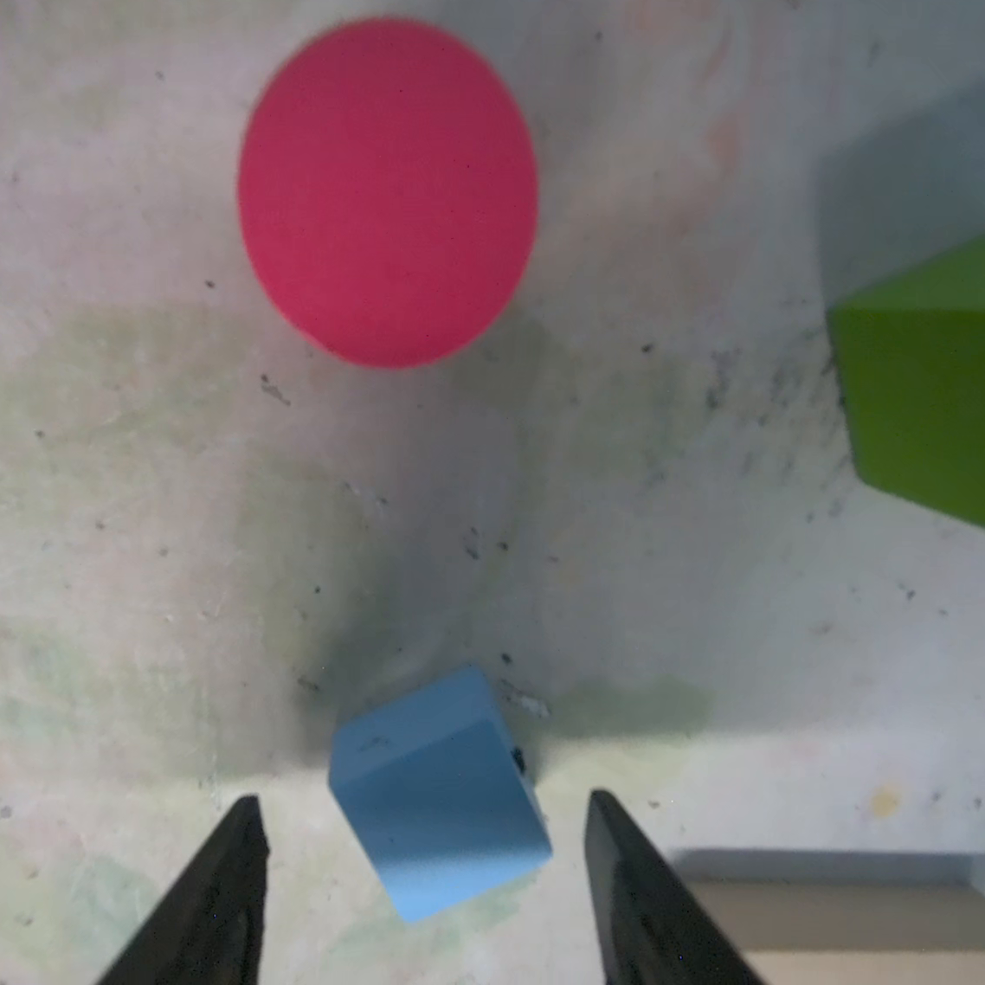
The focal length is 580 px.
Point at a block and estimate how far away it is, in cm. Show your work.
Location: (434, 795)
Opposite edges: (356, 835), (517, 760)
Span in pixels = √((517 − 356)² + (835 − 760)²) = 178 px
Physical span ≈ 2.9 cm
Depth = focal length × physical span ÷ span in pixels = 580 × 2.9 ÷ 178 = 9.4 cm
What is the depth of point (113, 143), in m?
0.080
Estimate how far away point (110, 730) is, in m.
0.103
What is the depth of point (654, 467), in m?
0.098
